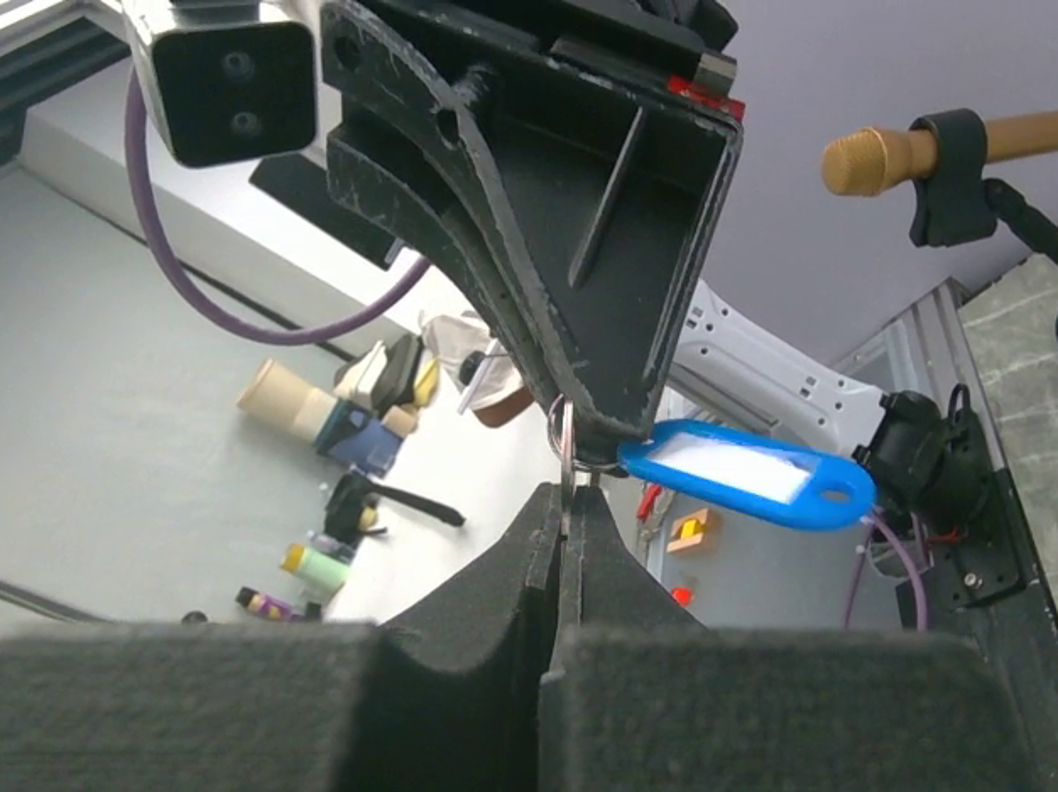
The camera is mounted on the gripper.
**Would the tag at (783,482) sit on the left once the photo is rotated through 180 degrees?**
Yes.

**If detections are sorted by top-left-origin y in ascending order, which comes first, the tag at (783,482) or the brown cylinder at (878,159)?**
The brown cylinder.

**If you moved straight from the lens to each object at the same pace, which trip, to the tag at (783,482) or the brown cylinder at (878,159), would be slower?**
The brown cylinder.

